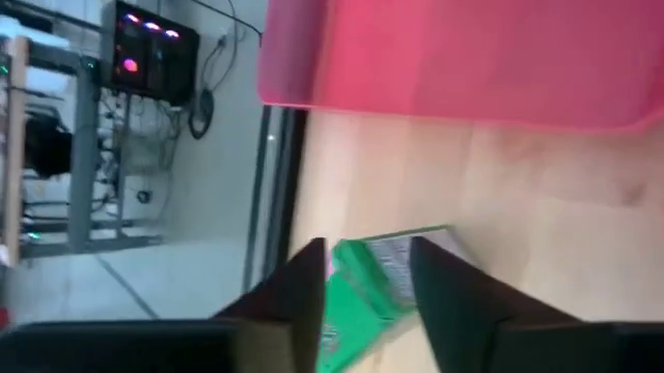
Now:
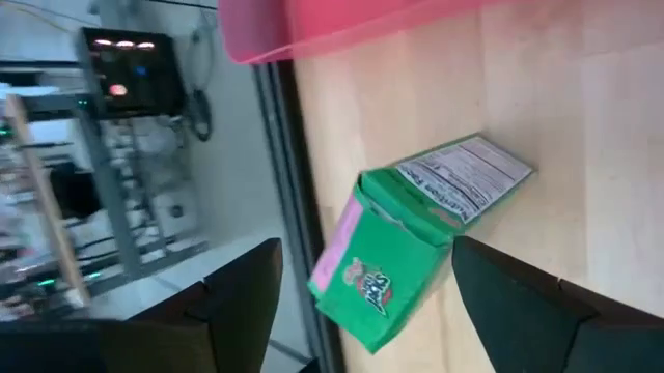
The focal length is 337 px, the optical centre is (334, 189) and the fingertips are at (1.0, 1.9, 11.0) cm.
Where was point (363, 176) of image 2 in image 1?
[343, 242]
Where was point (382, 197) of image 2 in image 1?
[353, 264]
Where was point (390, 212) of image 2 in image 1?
[355, 279]
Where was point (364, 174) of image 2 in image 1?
[344, 241]
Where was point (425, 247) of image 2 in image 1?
[374, 316]
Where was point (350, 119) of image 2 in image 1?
[343, 175]
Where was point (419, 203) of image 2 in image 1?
[380, 278]
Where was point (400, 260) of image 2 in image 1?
[352, 321]
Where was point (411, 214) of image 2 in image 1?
[371, 286]
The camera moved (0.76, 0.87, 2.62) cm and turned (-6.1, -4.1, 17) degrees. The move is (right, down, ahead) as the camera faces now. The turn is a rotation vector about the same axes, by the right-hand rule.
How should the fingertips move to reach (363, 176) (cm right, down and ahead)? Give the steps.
In image 1: (343, 242)
Lens distortion: small
Corrected for the turn = (343, 242) rotated by (6.1, 4.1, -17) degrees = (376, 198)
Disparity in y = 198 - 176 = 22 px
Pixels from centre = 198 - 189 = 9 px
Depth = (focal length × move down - pixels from centre × move ahead) / disparity = (337 × 0.87 - 9 × 2.62) / 22 = (293.19 - 23.58) / 22 = 269.61 / 22 = 12.3 cm
Right of the camera = (x - centre x) × depth / focal length = (363 - 334) × 12.3 / 337 = 1.1 cm
Down from the camera = (y - centre y) × depth / focal length = (176 - 189) × 12.3 / 337 = -0.5 cm
Offset = (right, down, depth) - fingertips = (1.1, -0.5, 12.3) - (1.0, 1.9, 11.0) = (0.1, -2.4, 1.3) cm
Between the fingers? no
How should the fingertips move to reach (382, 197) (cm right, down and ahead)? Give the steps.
In image 1: (353, 264)
Lens distortion: small
Corrected for the turn = (353, 264) rotated by (6.1, 4.1, -17) degrees = (392, 216)
Disparity in y = 216 - 197 = 19 px
Pixels from centre = 216 - 189 = 27 px
Depth = (focal length × move down - pixels from centre × move ahead) / disparity = (337 × 0.87 - 27 × 2.62) / 19 = (293.19 - 70.74) / 19 = 222.45 / 19 = 11.7 cm
Right of the camera = (x - centre x) × depth / focal length = (382 - 334) × 11.7 / 337 = 1.7 cm
Down from the camera = (y - centre y) × depth / focal length = (197 - 189) × 11.7 / 337 = 0.3 cm
Offset = (right, down, depth) - fingertips = (1.7, 0.3, 11.7) - (1.0, 1.9, 11.0) = (0.7, -1.6, 0.7) cm
Between the fingers? maybe
